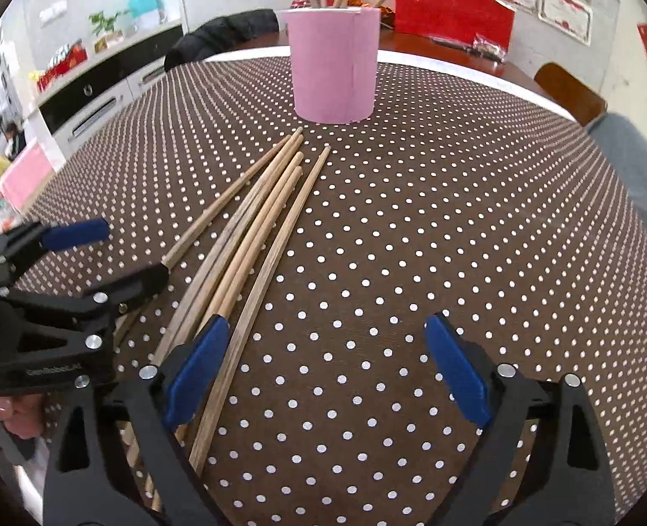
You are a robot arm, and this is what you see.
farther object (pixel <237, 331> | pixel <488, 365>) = pixel <237, 331>
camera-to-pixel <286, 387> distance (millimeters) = 107
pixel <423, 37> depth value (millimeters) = 579
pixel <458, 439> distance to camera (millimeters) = 87
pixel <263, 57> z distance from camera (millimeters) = 377
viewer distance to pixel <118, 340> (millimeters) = 116
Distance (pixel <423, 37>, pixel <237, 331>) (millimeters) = 954
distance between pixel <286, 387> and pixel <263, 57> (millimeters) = 521
